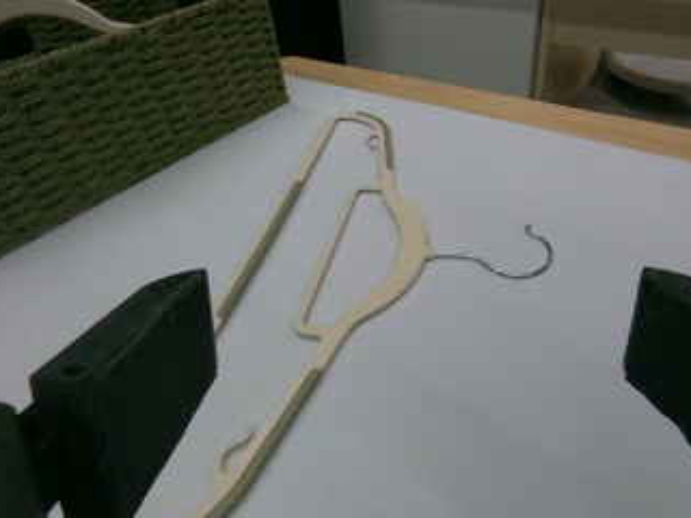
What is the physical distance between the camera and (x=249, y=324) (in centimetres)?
29.1

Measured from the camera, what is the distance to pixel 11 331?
320 mm

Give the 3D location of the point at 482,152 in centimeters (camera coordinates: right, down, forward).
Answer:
(11.9, -9.3, 39.9)

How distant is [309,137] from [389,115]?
8.5 cm

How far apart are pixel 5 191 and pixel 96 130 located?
8.1cm

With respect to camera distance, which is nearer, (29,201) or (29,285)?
(29,285)

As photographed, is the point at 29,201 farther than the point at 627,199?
Yes

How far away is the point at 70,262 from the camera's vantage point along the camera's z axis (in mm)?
367

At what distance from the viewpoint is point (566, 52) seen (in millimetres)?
1483

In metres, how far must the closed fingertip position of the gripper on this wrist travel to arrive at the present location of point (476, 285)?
0.186

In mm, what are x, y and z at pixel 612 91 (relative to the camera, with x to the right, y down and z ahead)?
(1028, -646, 1732)

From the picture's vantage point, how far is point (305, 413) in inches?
9.42

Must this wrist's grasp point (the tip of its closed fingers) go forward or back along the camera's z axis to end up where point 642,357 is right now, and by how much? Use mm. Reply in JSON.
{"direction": "back", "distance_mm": 25}

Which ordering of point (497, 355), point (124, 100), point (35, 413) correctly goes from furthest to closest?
point (124, 100)
point (497, 355)
point (35, 413)

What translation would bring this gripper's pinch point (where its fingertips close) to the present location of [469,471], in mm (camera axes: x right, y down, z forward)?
(39, 88, 92)

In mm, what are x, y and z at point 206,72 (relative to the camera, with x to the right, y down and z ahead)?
(-131, -177, 453)

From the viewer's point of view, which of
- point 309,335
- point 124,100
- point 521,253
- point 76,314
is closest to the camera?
point 309,335

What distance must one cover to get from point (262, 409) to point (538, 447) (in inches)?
5.36

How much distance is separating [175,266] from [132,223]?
81 millimetres

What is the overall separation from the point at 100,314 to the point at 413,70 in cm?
155.7

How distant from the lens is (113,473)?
0.064 m

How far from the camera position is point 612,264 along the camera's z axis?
0.921 feet

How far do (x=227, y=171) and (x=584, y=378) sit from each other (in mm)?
340

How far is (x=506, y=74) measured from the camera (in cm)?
145.9

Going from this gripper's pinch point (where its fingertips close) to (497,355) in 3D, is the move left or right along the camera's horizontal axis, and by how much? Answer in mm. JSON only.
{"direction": "right", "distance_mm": 65}

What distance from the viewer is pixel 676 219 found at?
0.301 m

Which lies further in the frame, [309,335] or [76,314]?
[76,314]
